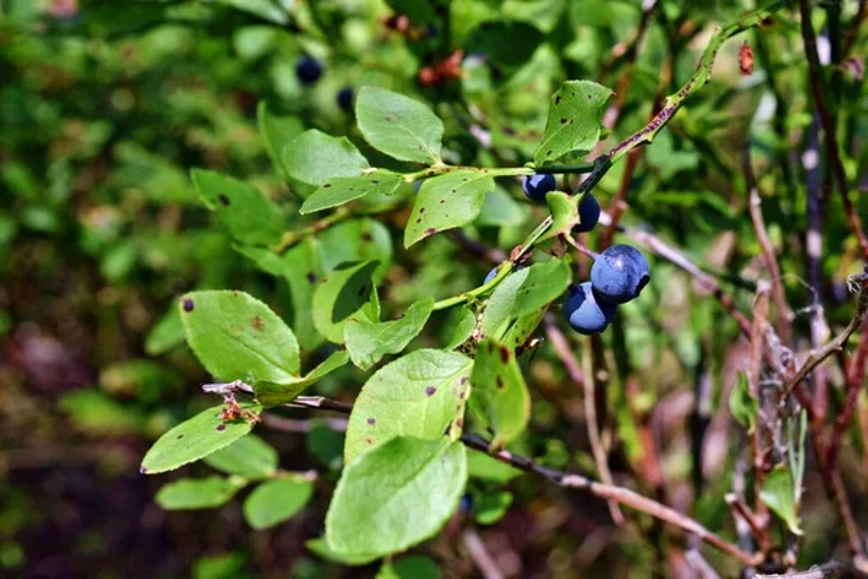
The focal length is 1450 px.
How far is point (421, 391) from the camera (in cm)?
19.2
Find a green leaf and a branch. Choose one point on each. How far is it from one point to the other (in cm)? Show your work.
Green leaf: at (395, 497), depth ≈ 17.8 cm
Branch: at (573, 484), depth ≈ 23.9 cm
Difference in the image plane ≈ 2.8 cm
Depth difference = 23.9 − 17.8 = 6.1 cm
Straight-line distance = √(difference in the image plane² + depth difference²) = √(2.8² + 6.1²) = 6.7 cm
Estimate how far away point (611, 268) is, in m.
0.197
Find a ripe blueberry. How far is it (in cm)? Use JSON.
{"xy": [619, 274], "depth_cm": 19.6}
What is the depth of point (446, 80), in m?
0.295
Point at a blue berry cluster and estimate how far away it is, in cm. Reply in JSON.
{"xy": [606, 288], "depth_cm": 19.6}
